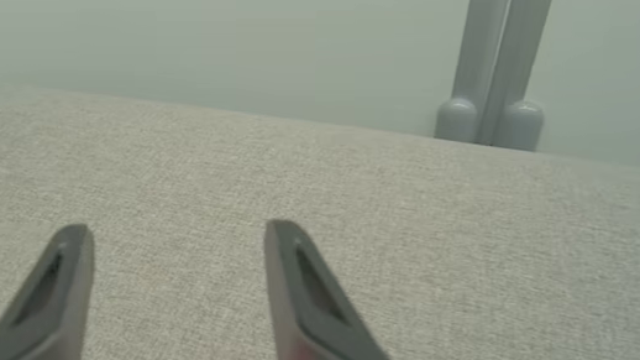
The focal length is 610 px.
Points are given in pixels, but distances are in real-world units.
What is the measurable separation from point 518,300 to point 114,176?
0.22 metres

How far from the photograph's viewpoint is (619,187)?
1.235 ft

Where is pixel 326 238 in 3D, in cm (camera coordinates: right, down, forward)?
(0.3, 3.0, 32.0)

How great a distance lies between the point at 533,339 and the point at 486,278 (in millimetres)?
36

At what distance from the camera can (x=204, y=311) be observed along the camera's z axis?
27.1cm

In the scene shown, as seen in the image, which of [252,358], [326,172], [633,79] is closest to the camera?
[252,358]

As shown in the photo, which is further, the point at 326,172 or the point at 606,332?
the point at 326,172

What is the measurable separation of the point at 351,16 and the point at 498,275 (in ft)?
1.31

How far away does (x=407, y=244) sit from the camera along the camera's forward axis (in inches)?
12.58

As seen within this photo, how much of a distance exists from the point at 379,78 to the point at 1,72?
47.5 cm

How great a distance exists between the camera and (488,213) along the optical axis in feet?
1.14

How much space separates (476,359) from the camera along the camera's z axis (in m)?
0.27

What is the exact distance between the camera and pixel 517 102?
2.240 feet

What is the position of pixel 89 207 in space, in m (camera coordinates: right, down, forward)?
(-0.128, 0.016, 0.327)

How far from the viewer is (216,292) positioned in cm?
28.2

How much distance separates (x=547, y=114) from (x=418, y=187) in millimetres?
370

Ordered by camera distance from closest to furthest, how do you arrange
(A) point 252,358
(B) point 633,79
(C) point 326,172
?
1. (A) point 252,358
2. (C) point 326,172
3. (B) point 633,79

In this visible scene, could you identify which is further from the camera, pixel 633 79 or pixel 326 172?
pixel 633 79

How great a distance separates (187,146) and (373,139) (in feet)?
0.38

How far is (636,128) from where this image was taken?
0.68 meters

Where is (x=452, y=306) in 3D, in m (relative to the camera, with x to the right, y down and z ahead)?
(0.056, 0.055, 0.288)

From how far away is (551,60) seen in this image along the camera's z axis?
2.111 feet
